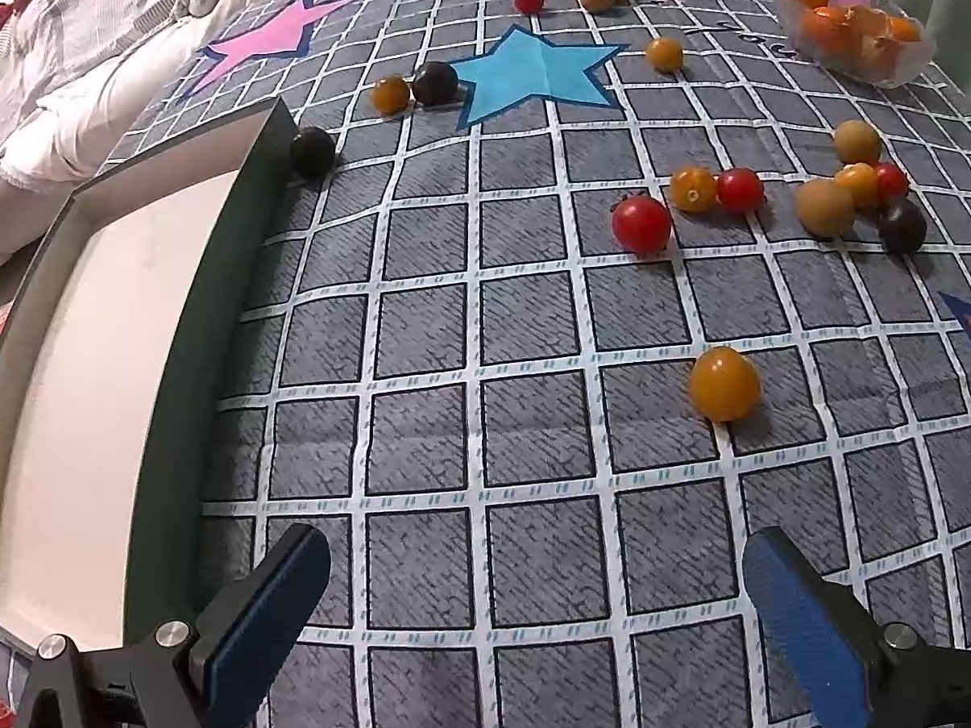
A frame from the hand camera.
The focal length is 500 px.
Input: If the dark fruit @ (x=312, y=151) rolls and bumps the orange tomato @ (x=724, y=384), does the orange tomato @ (x=724, y=384) get pushed right or left as the camera sees it?
[A] right
[B] left
Output: A
Input: Suppose the dark fruit @ (x=312, y=151) leans over sideways onto the red tomato @ (x=641, y=223). Which side of the dark fruit @ (x=312, y=151) should be propped, left or right, camera's view?
[A] left
[B] right
Output: B
Input: If I pad the canvas so the red tomato @ (x=641, y=223) ends up centred, which side needs no padding, left or right?
[A] left
[B] right
Output: A
Input: Where would the orange tomato @ (x=724, y=384) land, bottom or top, once the image is given a quarter-turn counterclockwise?
[A] top
[B] bottom
Output: A
